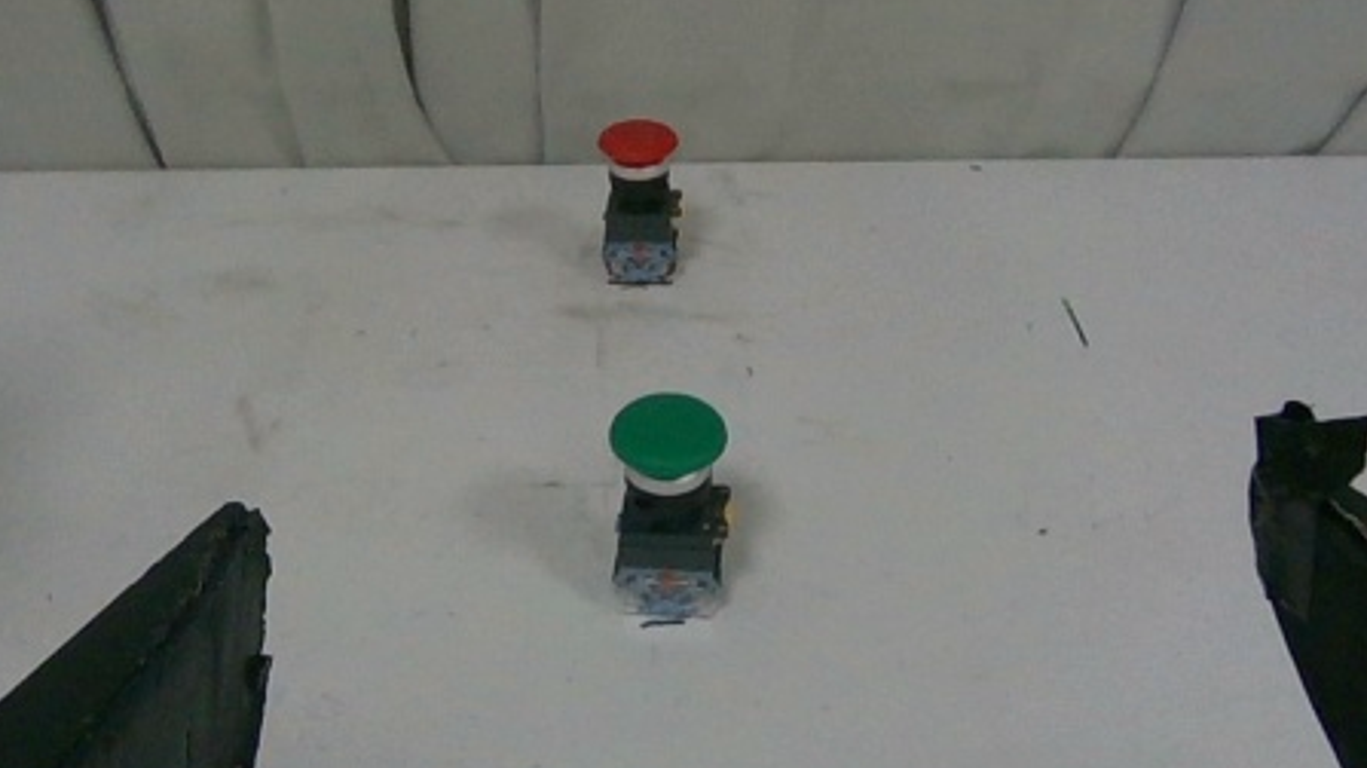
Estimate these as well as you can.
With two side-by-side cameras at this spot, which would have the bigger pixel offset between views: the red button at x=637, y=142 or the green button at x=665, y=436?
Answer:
The green button
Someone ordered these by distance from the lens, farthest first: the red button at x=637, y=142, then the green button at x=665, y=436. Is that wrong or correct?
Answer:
Correct
